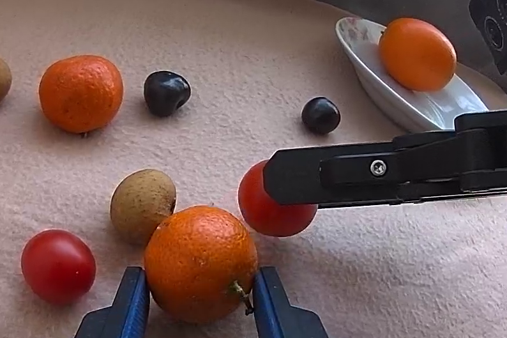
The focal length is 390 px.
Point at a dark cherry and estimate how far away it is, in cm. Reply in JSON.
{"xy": [168, 91], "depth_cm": 20.1}
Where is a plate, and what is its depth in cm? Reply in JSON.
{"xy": [440, 102], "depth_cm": 32.7}
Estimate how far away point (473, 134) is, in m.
0.079
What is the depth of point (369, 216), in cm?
19.6
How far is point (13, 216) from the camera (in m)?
0.139
